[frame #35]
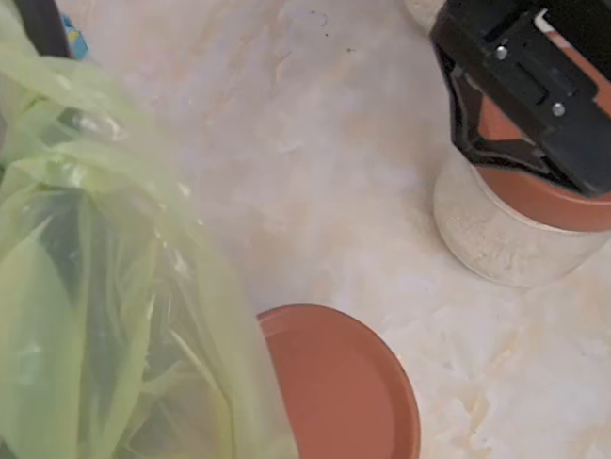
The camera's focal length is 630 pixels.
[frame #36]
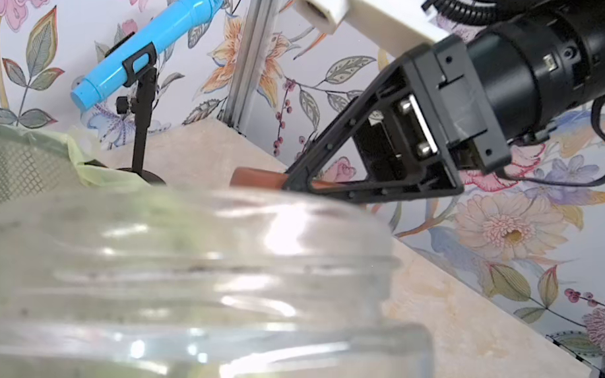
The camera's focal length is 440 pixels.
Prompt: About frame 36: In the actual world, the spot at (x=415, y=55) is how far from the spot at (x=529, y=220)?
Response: 61cm

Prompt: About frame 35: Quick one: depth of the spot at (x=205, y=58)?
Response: 42cm

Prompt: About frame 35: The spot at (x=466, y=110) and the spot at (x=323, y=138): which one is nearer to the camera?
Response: the spot at (x=466, y=110)

